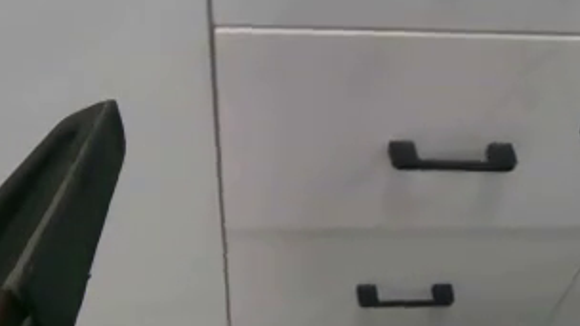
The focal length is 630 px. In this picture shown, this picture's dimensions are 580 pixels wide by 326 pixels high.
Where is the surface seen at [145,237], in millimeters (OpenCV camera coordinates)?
(-128, 67, 560)

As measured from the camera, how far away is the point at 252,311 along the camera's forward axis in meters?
0.661

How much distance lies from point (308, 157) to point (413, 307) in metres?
0.273

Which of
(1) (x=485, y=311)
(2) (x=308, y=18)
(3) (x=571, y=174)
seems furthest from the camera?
(1) (x=485, y=311)

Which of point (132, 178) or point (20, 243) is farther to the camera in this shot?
point (132, 178)

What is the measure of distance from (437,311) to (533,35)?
36.8cm

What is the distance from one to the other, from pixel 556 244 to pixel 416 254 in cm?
14.0

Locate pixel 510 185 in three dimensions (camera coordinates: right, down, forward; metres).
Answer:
(0.192, 0.020, 0.536)

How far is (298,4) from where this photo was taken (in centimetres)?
39.6

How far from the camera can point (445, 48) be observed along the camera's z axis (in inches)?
16.74

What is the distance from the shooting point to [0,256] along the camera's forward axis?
0.089 metres

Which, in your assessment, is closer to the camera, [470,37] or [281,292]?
[470,37]

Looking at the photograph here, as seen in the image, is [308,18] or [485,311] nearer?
[308,18]

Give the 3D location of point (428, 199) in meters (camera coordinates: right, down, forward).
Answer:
(0.121, 0.032, 0.543)

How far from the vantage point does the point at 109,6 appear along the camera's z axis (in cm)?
39.0

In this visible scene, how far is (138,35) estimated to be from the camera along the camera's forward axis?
0.406 m

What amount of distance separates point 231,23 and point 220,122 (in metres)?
0.088

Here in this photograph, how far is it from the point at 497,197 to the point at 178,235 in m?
0.286

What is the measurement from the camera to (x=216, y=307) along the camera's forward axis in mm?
653

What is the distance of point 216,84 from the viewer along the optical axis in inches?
17.25

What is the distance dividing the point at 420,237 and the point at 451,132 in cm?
13.8

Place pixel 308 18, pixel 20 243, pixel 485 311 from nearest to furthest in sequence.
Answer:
pixel 20 243, pixel 308 18, pixel 485 311

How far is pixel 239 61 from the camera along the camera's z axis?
42.5 cm
